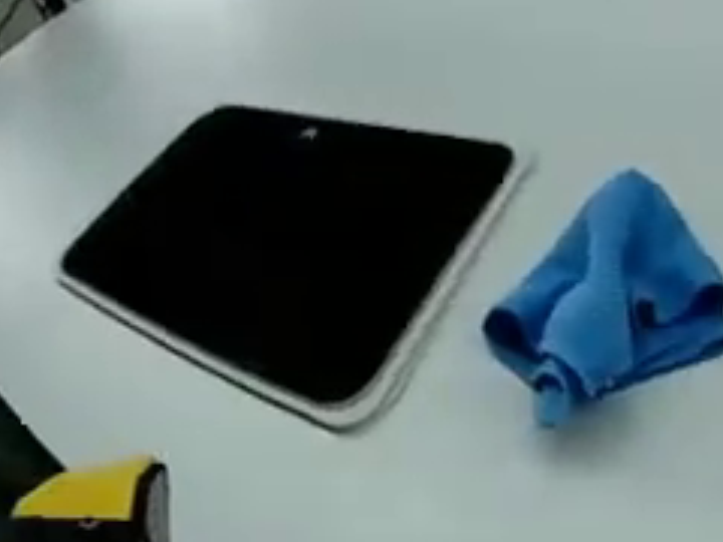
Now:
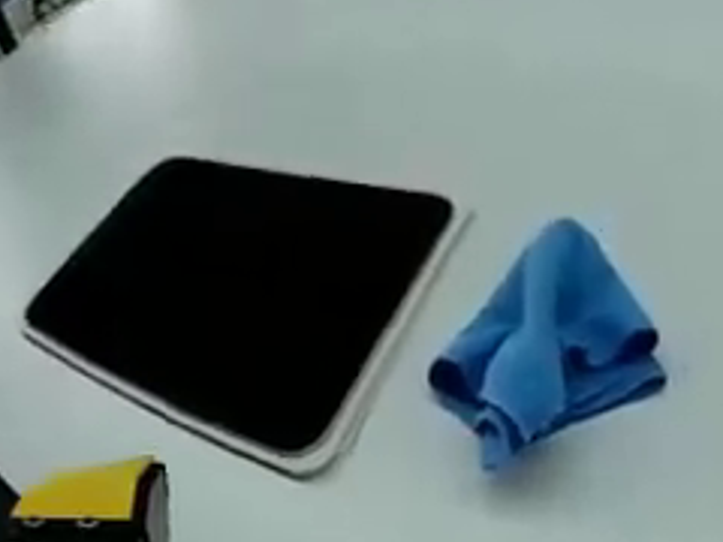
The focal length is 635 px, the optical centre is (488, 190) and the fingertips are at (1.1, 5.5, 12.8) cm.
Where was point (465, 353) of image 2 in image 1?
[525, 304]
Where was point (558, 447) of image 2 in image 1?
[619, 405]
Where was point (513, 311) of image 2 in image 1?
[578, 261]
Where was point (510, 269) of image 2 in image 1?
[574, 219]
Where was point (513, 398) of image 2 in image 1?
[577, 352]
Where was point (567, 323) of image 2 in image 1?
[636, 275]
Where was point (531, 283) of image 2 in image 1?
[597, 233]
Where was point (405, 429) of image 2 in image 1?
[455, 381]
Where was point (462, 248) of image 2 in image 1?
[521, 199]
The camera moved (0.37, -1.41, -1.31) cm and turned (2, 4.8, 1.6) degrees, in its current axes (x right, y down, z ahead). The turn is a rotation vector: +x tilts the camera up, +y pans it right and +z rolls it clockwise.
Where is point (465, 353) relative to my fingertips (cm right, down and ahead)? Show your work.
In image 1: (525, 304)
Lens distortion: too large to triangulate
Depth by eye ≈ 23.5 cm
Right of the camera ≈ -0.9 cm
Down from the camera ≈ 6.2 cm
Offset = (right, down, depth) − fingertips = (-0.9, 6.2, 23.5) − (1.1, 5.5, 12.8) = (-2.0, 0.7, 10.7) cm
Between the fingers? no
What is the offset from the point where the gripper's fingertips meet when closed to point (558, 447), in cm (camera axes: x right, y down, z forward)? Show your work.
In image 1: (619, 405)
Lens distortion: too large to triangulate
Depth by eye ≈ 21.6 cm
Right of the camera ≈ 2.6 cm
Down from the camera ≈ 9.3 cm
Offset = (right, down, depth) − fingertips = (2.6, 9.3, 21.6) − (1.1, 5.5, 12.8) = (1.5, 3.8, 8.8) cm
Between the fingers? no
